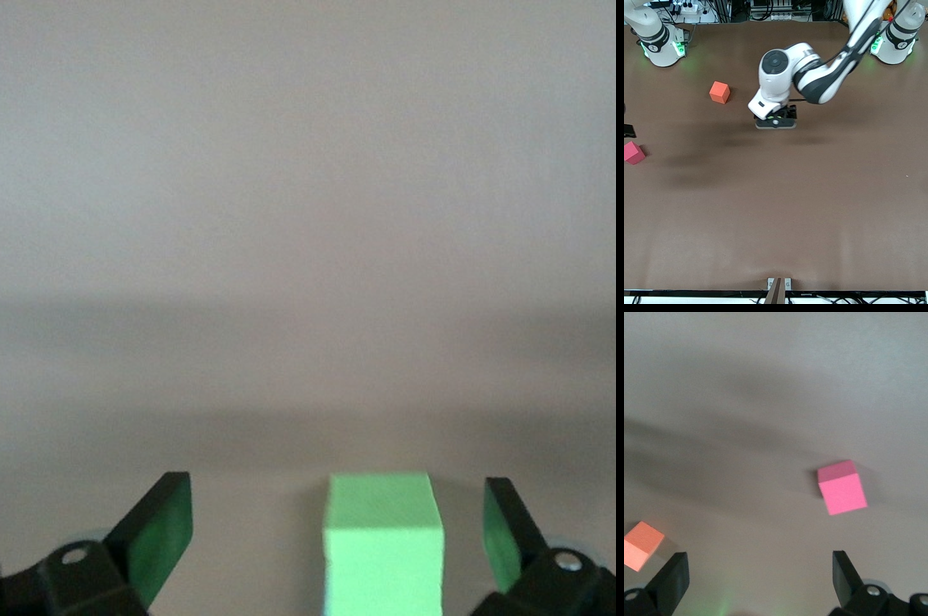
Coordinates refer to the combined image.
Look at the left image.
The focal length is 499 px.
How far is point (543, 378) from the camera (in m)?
0.30
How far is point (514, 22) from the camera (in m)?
0.27
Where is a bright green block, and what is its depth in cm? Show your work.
Position in the image: (384, 538)
Edges: (324, 544), (444, 544)
Size in pixels = 444 - 324 = 120 px
True size ≈ 6.1 cm
Distance = focal length * true size / size in pixels = 499 * 6.1 / 120 = 25.4 cm
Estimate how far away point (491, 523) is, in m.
0.14
